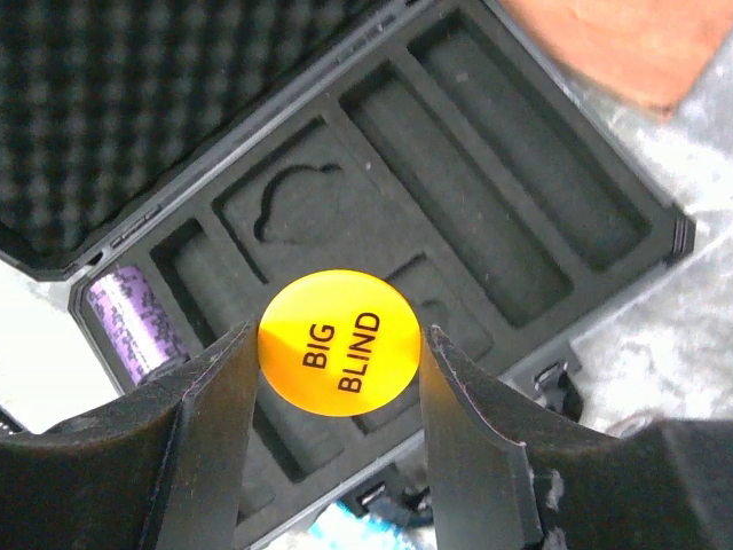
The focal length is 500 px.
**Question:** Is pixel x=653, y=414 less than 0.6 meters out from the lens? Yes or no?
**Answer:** yes

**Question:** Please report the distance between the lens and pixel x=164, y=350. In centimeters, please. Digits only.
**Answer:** 29.8

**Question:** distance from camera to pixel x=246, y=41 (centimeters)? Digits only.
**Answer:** 29.7

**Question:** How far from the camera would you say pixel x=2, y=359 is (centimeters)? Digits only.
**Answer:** 39.5

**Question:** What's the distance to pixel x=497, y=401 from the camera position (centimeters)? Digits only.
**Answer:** 8.6

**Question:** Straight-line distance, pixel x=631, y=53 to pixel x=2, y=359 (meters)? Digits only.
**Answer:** 0.513

